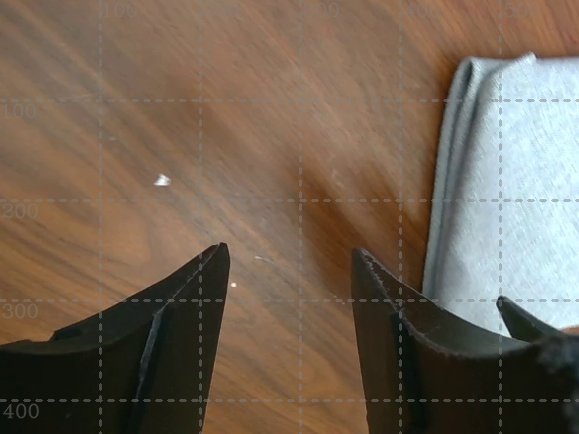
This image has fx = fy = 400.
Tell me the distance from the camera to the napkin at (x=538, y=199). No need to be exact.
31 cm
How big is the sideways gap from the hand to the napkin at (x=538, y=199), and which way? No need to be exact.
Right by 19 cm
